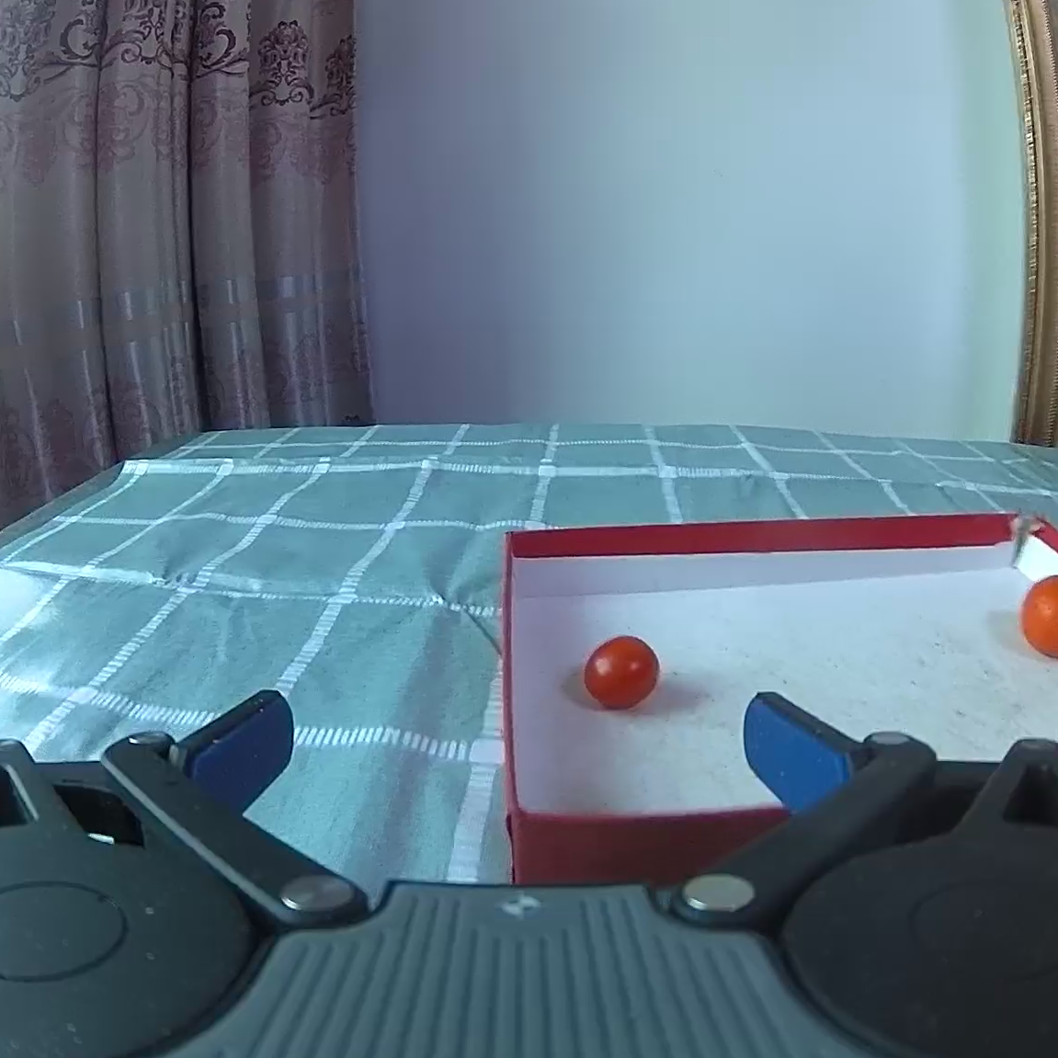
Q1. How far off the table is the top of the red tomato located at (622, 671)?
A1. Its top is 2.4cm up.

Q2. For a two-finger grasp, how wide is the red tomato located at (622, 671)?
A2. That'd be about 2.8cm.

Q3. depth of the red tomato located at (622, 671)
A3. It's 24.9cm away.

